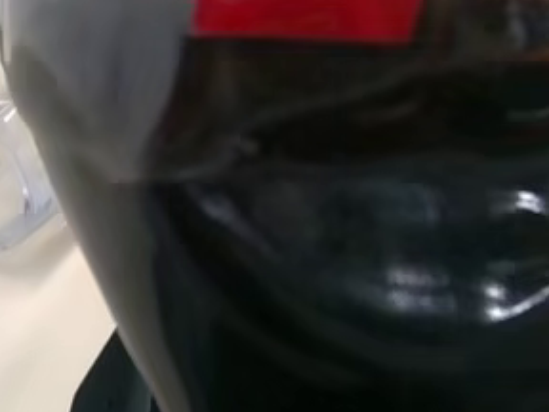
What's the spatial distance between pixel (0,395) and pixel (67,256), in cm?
4.3
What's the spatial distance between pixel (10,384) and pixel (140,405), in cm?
11.4
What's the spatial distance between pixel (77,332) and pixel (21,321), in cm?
1.5
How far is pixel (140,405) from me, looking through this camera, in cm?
6.8
